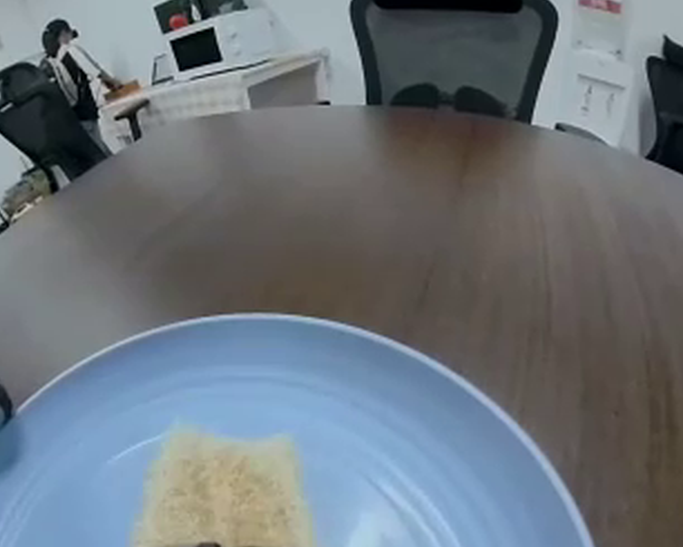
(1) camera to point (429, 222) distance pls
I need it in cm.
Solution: The z-distance from the camera to point (429, 222) is 28.4 cm.
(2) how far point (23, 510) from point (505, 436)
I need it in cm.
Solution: The segment joining point (23, 510) and point (505, 436) has a length of 20.2 cm.
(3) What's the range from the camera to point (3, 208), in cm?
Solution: From where the picture was taken, point (3, 208) is about 238.4 cm away.
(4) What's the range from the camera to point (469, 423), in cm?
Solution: The distance between the lens and point (469, 423) is 11.6 cm.
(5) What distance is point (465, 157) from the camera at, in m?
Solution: Relative to the camera, point (465, 157) sits at a depth of 0.398 m.
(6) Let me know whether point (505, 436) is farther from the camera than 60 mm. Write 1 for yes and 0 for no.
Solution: 1
